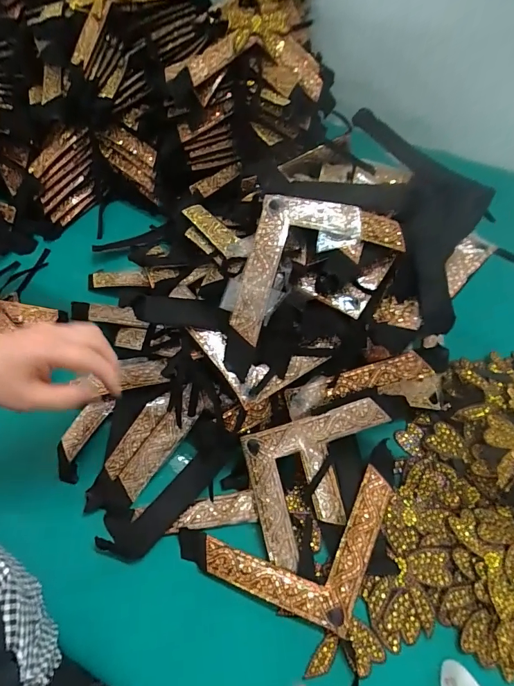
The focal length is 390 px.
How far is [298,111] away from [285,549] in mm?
554

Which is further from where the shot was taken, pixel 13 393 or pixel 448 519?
pixel 448 519

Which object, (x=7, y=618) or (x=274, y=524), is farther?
(x=274, y=524)

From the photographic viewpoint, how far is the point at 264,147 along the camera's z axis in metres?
0.59

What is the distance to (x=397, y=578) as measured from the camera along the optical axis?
377 millimetres

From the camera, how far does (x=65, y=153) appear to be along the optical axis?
604 mm

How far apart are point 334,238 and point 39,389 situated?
29.1 cm

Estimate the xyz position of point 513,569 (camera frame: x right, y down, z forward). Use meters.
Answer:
(0.246, 0.217, 0.372)

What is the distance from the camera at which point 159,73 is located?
1.961 feet

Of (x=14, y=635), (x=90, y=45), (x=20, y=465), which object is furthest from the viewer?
(x=90, y=45)

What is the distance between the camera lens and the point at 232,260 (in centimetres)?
39.6

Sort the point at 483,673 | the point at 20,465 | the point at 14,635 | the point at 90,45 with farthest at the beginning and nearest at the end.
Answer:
the point at 90,45
the point at 20,465
the point at 483,673
the point at 14,635

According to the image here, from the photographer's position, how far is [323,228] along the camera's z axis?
37.9 cm

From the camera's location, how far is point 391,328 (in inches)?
15.45

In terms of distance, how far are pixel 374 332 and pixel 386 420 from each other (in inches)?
3.51

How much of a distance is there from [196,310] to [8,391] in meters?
0.17

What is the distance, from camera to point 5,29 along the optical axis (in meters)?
0.59

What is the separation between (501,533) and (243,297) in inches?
13.79

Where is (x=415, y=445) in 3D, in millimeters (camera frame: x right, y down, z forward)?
(184, 119, 452)

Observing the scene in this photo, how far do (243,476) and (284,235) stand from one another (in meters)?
0.26

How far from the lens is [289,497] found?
41.9 cm

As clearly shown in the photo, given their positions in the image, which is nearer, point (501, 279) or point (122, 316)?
point (122, 316)

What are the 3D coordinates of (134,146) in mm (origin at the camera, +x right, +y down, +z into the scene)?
(-191, -305, 604)
